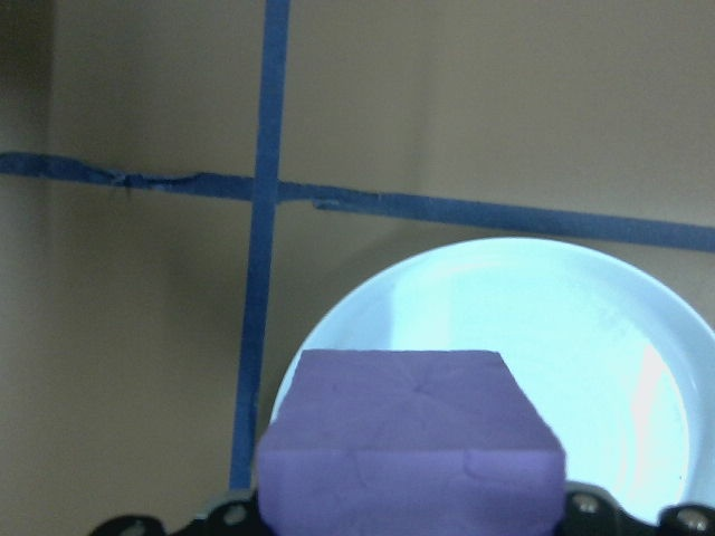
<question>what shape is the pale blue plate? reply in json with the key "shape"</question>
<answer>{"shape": "round"}</answer>
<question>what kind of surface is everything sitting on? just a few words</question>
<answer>a flat tan surface with blue tape lines</answer>
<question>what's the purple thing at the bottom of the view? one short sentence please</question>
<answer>it's a purple block, held up close to the camera.</answer>
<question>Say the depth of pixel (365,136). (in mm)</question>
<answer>217 mm</answer>
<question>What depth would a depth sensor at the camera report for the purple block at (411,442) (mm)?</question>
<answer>111 mm</answer>
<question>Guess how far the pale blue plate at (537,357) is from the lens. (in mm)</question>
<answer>226 mm</answer>
